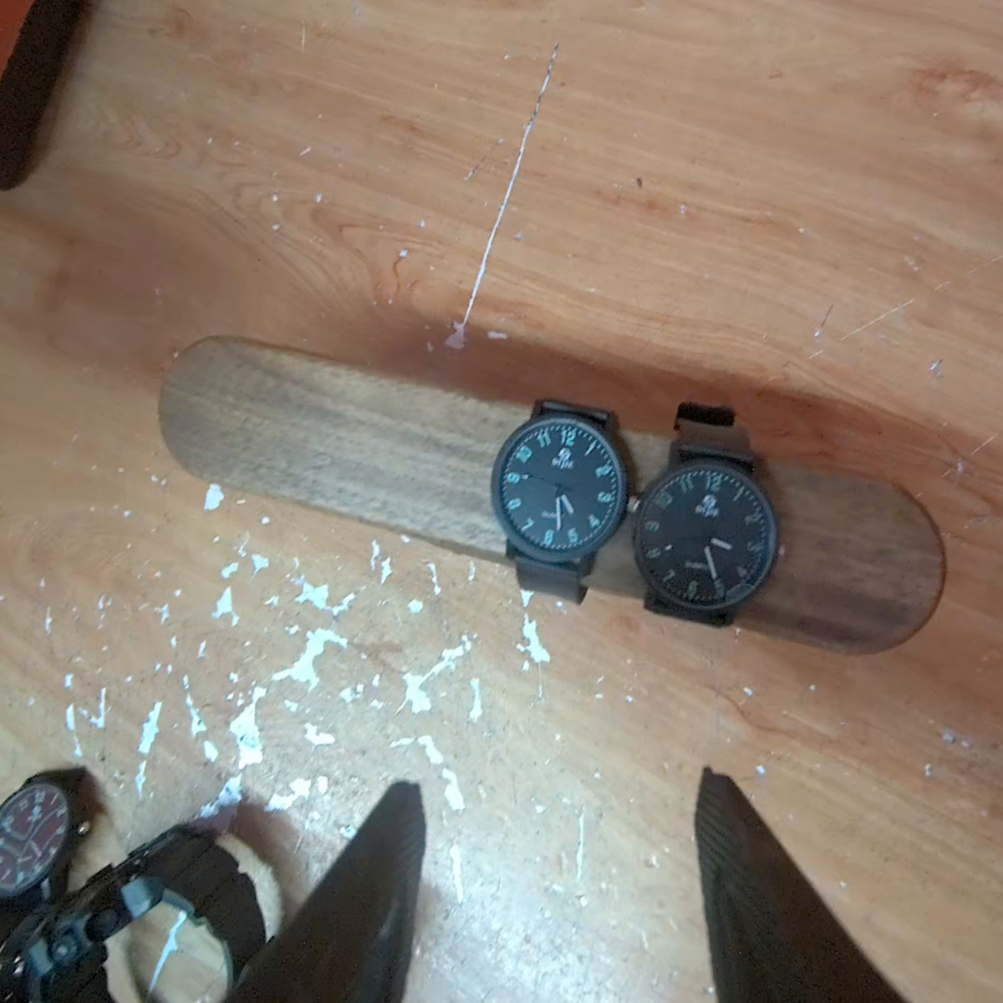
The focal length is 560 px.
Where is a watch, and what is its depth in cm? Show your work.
Pixel: (705, 541)
Edge pixels: (640, 500), (777, 528)
Apparent size = √((777 - 640)² + (528 - 500)²) = 140 px
Physical size ≈ 3.2 cm
Distance = focal length · physical size / apparent size = 560 · 3.2 / 140 = 12.8 cm
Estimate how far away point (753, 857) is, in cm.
7.7
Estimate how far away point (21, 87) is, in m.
0.237
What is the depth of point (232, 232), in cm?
21.9
